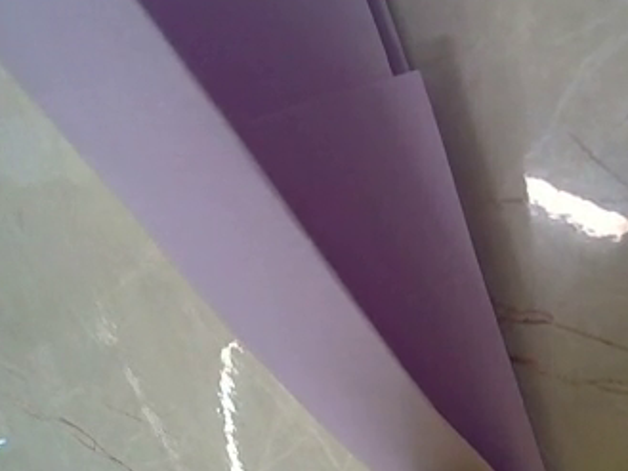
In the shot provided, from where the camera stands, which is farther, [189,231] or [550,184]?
[189,231]

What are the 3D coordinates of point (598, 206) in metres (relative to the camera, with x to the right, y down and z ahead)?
(0.025, -0.003, 0.064)

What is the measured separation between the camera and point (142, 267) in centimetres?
12.3

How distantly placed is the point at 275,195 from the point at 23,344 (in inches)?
4.37

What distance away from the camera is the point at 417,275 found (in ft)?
0.246

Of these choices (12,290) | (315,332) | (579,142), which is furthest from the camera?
(12,290)

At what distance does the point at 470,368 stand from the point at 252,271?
2.9 cm

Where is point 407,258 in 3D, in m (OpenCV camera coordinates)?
(0.009, 0.002, 0.075)

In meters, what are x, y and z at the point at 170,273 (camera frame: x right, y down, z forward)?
(-0.021, 0.006, 0.118)

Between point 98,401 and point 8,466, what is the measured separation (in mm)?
76

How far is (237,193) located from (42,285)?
81mm

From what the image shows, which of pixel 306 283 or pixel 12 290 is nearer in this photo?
pixel 306 283

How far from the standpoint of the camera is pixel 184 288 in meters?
0.117

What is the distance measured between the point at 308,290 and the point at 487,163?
2.5cm

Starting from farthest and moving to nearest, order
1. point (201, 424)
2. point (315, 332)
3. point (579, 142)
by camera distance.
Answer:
point (201, 424)
point (315, 332)
point (579, 142)

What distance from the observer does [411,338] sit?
0.077 m

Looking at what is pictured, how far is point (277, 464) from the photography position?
0.385ft

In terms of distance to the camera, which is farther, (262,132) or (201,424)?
(201,424)

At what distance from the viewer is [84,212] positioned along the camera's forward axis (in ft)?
0.423

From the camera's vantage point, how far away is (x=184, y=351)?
0.124m

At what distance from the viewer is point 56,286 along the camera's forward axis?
0.147 meters

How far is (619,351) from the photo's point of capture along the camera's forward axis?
0.067m
